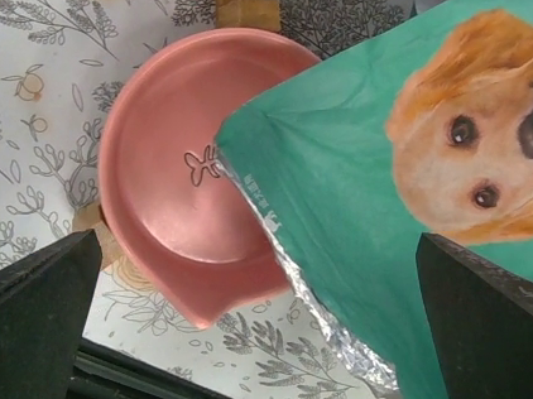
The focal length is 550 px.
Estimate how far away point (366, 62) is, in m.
0.22
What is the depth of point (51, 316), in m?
0.12
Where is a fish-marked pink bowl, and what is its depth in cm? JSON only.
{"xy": [181, 220], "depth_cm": 27.2}
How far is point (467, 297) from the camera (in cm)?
11.4
